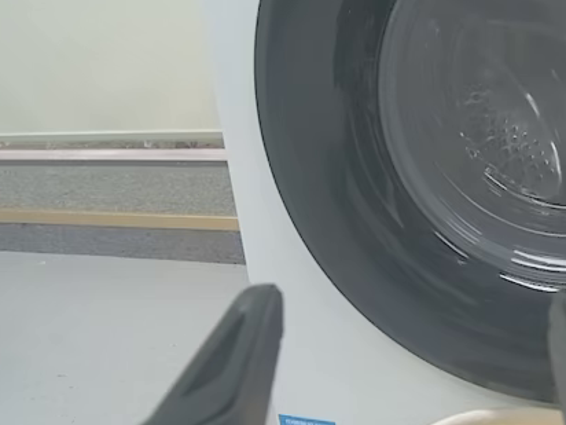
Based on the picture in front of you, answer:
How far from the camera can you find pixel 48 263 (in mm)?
1721

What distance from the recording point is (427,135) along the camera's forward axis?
0.575 metres

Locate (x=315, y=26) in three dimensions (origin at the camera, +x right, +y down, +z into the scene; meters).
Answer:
(0.026, -0.142, 0.531)

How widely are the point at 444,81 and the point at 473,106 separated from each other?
0.032m

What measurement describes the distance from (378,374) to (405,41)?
12.99 inches

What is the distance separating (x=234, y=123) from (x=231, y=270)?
0.911 m

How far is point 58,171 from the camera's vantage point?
1968 mm

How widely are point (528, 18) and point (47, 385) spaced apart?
39.91 inches

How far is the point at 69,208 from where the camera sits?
168.7 cm

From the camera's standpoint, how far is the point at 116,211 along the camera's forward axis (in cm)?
162.6

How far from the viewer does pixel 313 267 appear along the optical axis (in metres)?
0.650

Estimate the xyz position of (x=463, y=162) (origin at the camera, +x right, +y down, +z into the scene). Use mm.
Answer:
(156, -43, 572)

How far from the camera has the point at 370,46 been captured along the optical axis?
54.5cm

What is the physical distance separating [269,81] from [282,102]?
0.061 feet

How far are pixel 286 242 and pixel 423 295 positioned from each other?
148mm

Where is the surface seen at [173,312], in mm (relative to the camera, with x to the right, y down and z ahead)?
(-202, 196, 1365)

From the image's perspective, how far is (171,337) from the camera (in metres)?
1.283

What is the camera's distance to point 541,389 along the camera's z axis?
54.7cm
